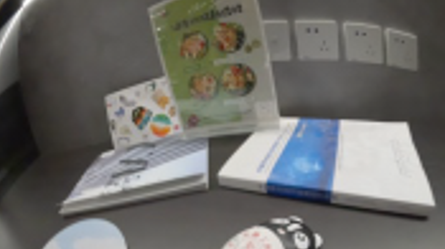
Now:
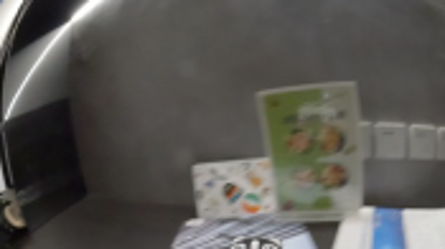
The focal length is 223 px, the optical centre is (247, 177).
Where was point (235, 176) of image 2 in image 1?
[142, 99]
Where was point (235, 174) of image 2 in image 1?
[142, 97]
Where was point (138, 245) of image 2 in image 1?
[60, 186]
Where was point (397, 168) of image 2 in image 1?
[331, 73]
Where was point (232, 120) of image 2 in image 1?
[138, 44]
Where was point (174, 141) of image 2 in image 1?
[92, 78]
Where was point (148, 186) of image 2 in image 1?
[79, 130]
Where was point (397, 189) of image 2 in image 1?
[335, 98]
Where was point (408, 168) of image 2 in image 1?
[345, 73]
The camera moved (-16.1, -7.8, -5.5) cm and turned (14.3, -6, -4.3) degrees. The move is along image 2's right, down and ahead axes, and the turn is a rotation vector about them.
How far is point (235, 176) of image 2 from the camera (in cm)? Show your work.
Same point in image 1: (142, 99)
Lens distortion: too large to triangulate
Estimated depth ≈ 59.3 cm
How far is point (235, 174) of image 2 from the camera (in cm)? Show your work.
Same point in image 1: (142, 97)
Lens distortion: too large to triangulate
Estimated depth ≈ 59.2 cm
